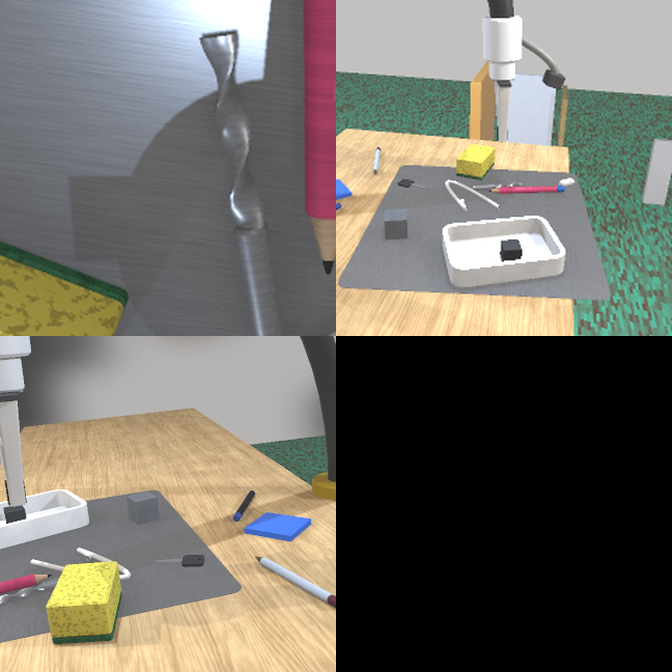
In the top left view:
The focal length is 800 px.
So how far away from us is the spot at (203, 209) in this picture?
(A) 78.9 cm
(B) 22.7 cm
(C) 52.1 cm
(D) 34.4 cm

(B) 22.7 cm

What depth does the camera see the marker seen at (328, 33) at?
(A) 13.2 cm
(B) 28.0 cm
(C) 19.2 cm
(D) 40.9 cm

(C) 19.2 cm

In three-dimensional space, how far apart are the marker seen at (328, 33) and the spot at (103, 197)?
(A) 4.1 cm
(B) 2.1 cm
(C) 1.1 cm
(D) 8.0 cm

(D) 8.0 cm

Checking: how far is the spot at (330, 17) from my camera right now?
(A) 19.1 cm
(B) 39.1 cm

(A) 19.1 cm

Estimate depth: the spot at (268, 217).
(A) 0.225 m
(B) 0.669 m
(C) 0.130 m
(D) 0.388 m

(A) 0.225 m

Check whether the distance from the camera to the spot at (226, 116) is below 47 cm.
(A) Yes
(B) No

(A) Yes

